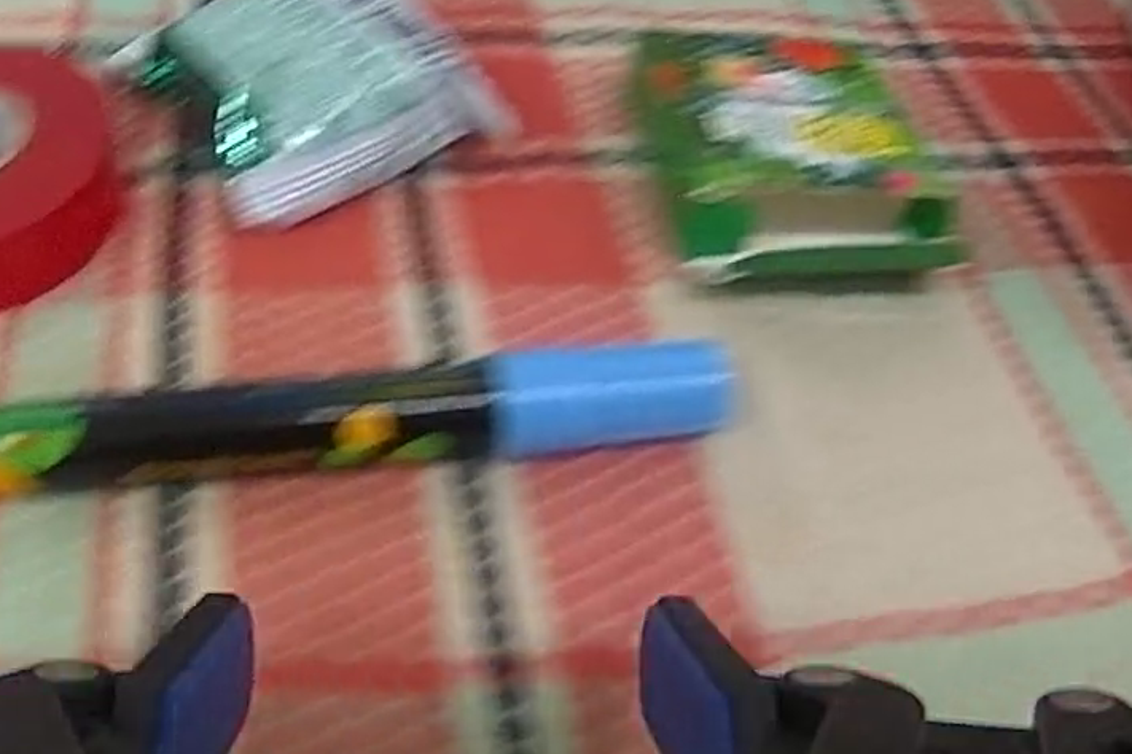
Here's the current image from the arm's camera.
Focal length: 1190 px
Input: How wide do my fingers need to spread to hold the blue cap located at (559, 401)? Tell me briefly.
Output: The blue cap located at (559, 401): about 16 millimeters.
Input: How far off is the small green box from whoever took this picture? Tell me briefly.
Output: Roughly 229 millimeters from the viewpoint.
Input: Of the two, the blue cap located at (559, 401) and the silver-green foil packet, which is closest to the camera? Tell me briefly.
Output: The closer one is the blue cap.
